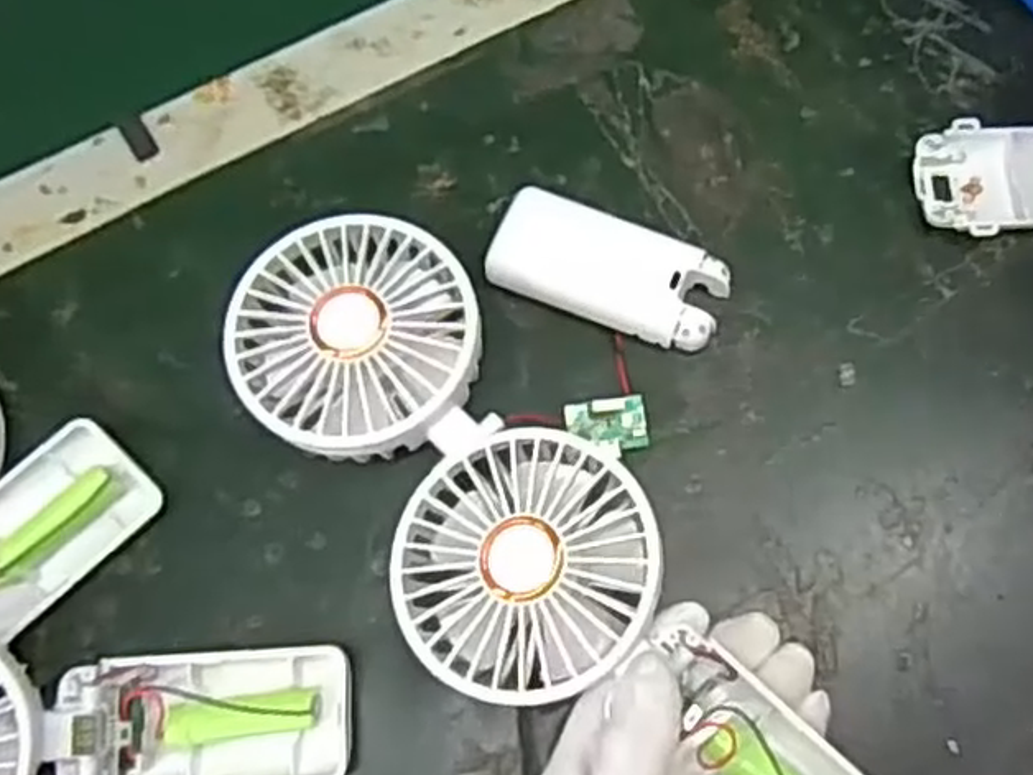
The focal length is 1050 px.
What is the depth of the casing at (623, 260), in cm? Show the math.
Opposite edges: (493, 235), (715, 321)
True span ≈ 9.5 cm
Span in the image = √((715 - 493)² + (321 - 235)²) = 238 px
Depth = focal length · true span / span in the image = 1050 · 9.5 / 238 = 41.9 cm
